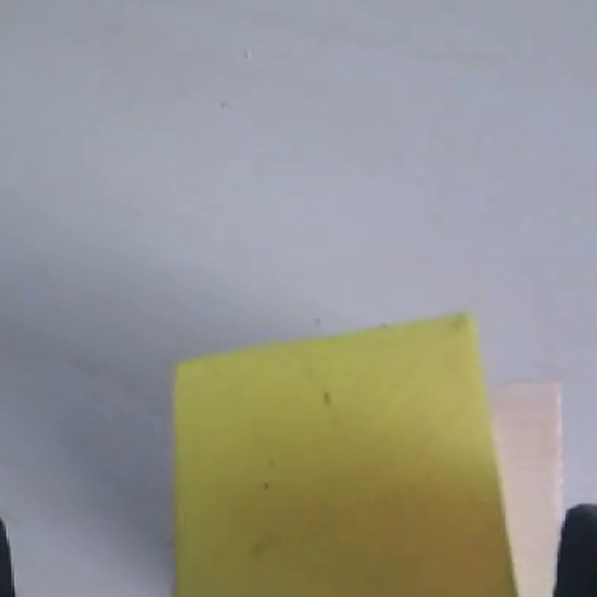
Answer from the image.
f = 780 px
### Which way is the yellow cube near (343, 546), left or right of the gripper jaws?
right

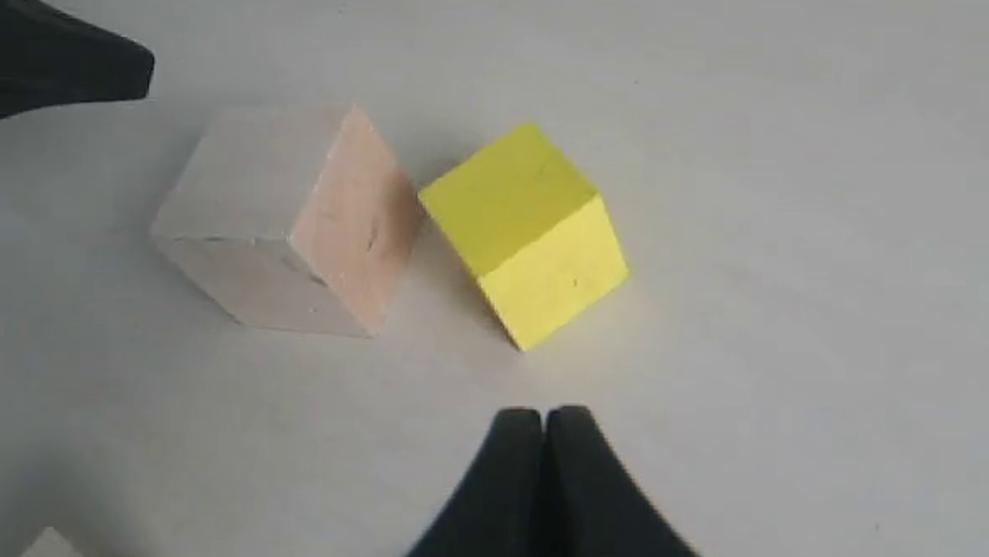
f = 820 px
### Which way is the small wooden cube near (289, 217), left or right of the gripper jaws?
left

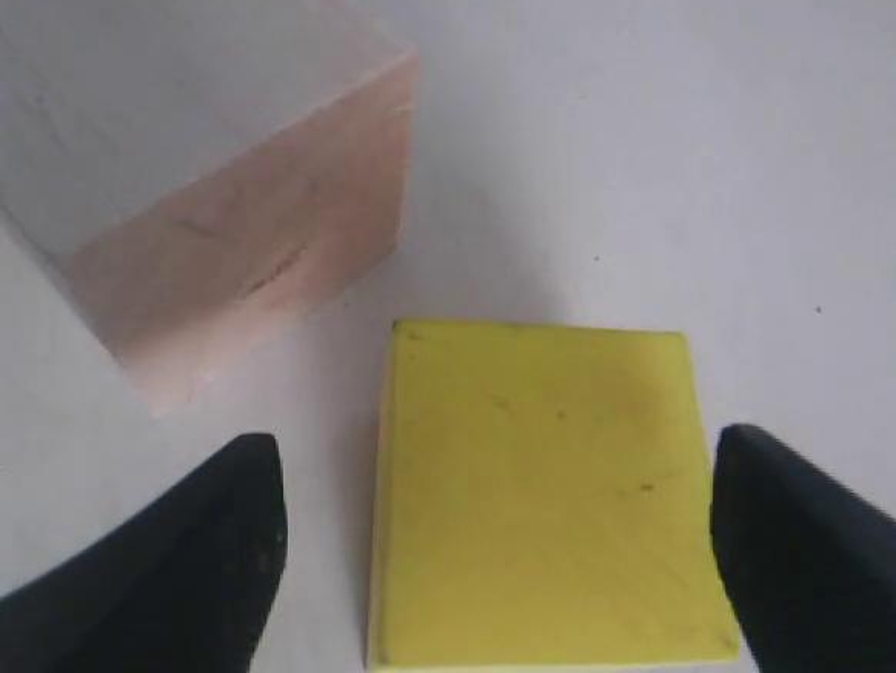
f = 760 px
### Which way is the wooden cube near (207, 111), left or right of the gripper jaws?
left

